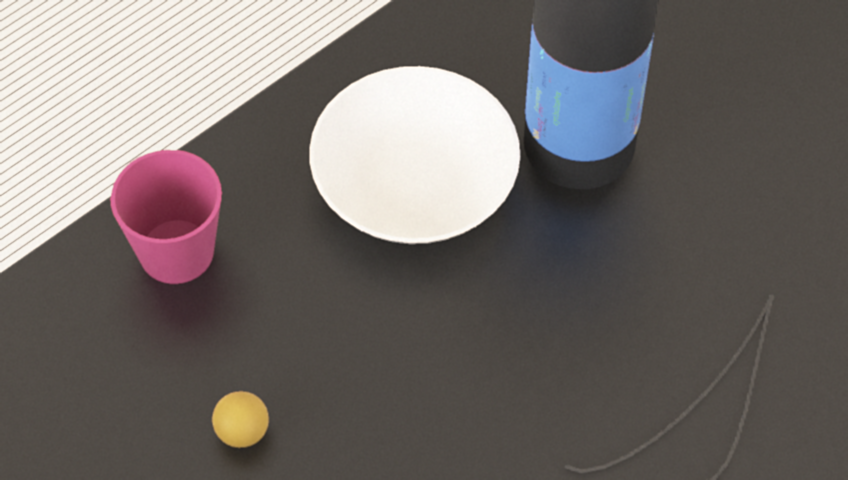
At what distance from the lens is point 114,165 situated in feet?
8.741

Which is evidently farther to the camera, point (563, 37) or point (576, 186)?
point (576, 186)

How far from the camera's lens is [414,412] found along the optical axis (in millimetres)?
1553

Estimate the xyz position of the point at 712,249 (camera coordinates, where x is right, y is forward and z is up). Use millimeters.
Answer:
(220, 1625, -7)

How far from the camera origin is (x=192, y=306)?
1.598 metres

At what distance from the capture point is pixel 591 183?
5.404 feet

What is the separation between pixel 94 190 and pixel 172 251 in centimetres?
112.0

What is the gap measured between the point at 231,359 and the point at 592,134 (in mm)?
315

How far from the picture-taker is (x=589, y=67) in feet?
4.974

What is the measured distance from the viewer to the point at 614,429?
5.074ft

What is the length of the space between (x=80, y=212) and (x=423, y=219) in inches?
42.56

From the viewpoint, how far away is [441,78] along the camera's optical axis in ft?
5.455

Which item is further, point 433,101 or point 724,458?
point 433,101

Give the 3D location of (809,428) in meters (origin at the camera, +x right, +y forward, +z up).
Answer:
(0.279, 1.547, -0.137)

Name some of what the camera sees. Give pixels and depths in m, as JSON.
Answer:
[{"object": "cup", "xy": [169, 211], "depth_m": 1.624}]

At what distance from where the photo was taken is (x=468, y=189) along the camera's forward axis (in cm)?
164.7

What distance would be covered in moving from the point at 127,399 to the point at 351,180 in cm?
24.5

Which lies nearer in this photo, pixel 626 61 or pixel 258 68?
pixel 626 61
